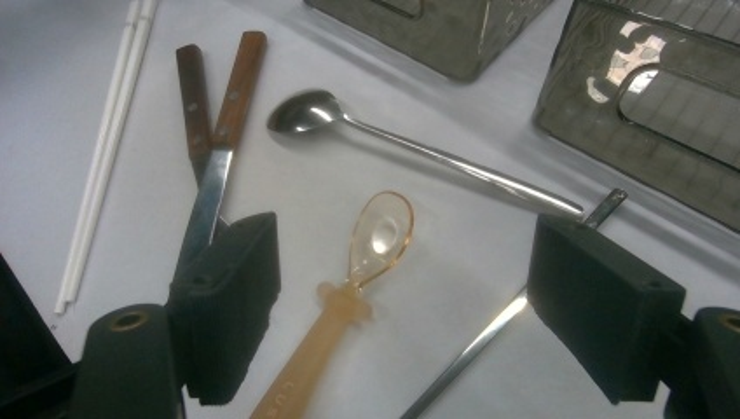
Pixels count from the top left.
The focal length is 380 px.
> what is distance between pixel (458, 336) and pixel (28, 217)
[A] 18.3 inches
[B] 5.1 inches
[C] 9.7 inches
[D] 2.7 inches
[C] 9.7 inches
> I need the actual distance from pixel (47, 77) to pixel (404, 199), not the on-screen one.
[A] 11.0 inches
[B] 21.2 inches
[A] 11.0 inches
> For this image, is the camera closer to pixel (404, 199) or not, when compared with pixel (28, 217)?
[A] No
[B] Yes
[B] Yes
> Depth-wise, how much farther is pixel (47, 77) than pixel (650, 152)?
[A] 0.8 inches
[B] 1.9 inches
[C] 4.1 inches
[C] 4.1 inches
